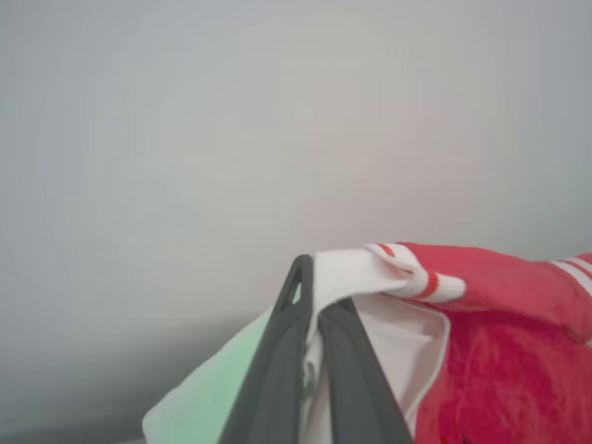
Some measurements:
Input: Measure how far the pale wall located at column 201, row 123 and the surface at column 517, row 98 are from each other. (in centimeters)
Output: about 27.4cm
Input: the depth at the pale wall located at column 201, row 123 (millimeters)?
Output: about 208mm
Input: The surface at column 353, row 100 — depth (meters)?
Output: about 0.220m
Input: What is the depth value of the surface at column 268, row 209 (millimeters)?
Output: about 254mm
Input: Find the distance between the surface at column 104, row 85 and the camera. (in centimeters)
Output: about 18.4cm
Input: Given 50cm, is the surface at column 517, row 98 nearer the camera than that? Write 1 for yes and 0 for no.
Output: 1
